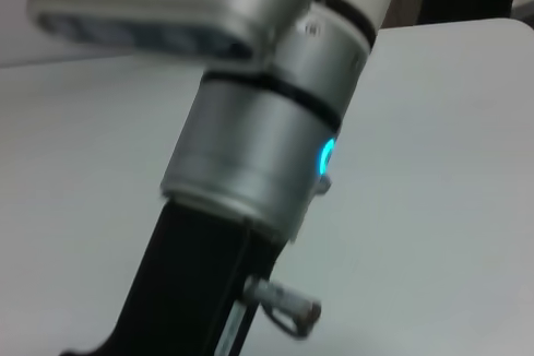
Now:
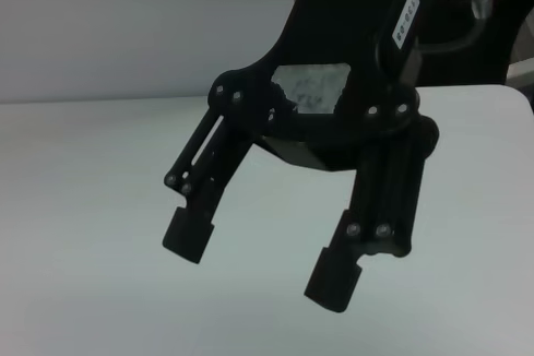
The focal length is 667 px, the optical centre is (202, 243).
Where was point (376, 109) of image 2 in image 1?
moved
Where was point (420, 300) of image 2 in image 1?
[426, 254]
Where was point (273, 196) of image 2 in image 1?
hidden
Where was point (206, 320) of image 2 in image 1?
hidden
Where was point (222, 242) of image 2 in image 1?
hidden
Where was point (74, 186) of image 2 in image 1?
[65, 152]
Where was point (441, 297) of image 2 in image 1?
[447, 249]
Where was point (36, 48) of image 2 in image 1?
[16, 8]
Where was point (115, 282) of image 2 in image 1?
[111, 251]
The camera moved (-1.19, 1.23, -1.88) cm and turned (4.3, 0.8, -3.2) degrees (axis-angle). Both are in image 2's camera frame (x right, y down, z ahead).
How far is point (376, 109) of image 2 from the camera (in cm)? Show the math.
Same point in image 1: it moved, so can't triangulate
Depth by eye ≈ 27.3 cm
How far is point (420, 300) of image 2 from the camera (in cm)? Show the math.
Same point in image 1: (426, 254)
Lens distortion: small
Corrected for the turn = (426, 254) rotated by (-4.3, -0.8, 3.2) degrees = (414, 316)
Shift in y = 316 - 300 = 16 px
Pixels from centre = 316 - 243 = 73 px
Depth = (focal length × move down - pixels from centre × move ahead) / shift = (667 × 1.23 - 73 × (-1.88)) / 16 = (820.41 - (-137.24)) / 16 = 957.65 / 16 = 59.9 cm
